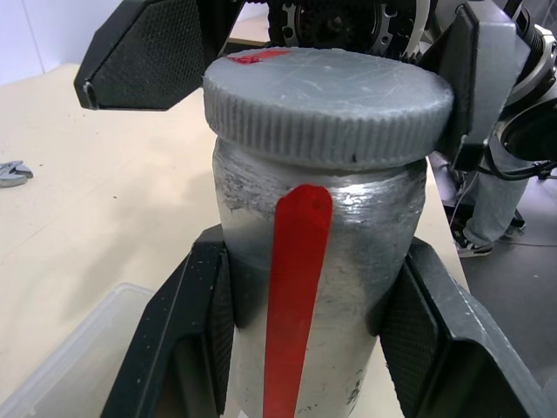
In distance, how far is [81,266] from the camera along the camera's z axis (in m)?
0.279

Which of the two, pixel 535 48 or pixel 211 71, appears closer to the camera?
pixel 211 71

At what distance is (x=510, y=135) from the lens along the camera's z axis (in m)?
0.295

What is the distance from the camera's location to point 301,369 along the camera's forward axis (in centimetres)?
7.8

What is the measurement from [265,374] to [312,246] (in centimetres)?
4.0

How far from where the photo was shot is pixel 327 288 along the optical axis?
6.5cm

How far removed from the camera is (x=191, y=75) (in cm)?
9.1

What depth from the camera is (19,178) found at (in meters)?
0.360

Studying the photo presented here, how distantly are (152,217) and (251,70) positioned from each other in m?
0.297

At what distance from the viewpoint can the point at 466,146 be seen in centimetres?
5.7

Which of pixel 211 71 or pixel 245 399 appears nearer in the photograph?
pixel 211 71

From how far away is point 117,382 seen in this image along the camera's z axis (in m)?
0.055

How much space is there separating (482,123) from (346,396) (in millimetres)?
74

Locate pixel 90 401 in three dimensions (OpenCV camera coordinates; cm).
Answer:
(-10.6, 10.9, 19.2)

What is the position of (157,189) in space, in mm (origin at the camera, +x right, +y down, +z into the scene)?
(-131, -23, 374)

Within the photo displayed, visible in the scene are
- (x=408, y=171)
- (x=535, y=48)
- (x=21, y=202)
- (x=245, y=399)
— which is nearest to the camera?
(x=408, y=171)

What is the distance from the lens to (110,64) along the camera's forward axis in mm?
68

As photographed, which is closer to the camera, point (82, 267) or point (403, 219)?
point (403, 219)

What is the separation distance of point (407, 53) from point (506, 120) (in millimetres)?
221

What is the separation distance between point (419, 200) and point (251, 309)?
0.041 meters

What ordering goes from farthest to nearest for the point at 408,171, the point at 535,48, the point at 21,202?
the point at 21,202 > the point at 535,48 > the point at 408,171

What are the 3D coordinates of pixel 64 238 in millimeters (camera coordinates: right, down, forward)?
(-191, 25, 304)

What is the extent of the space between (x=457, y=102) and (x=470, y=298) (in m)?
0.036
